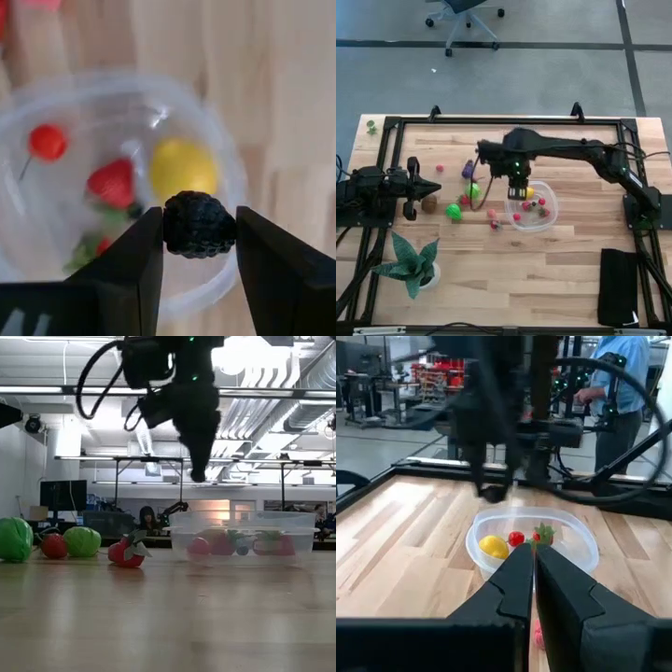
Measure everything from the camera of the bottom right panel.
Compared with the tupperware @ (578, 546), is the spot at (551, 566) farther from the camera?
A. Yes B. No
B

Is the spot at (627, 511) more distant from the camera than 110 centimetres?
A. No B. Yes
A

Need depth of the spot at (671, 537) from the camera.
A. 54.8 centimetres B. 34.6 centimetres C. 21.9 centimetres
A

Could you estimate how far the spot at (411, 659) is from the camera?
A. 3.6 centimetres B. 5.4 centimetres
A

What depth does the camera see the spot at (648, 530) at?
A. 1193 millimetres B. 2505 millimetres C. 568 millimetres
C

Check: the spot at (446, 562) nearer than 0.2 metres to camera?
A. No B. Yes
A

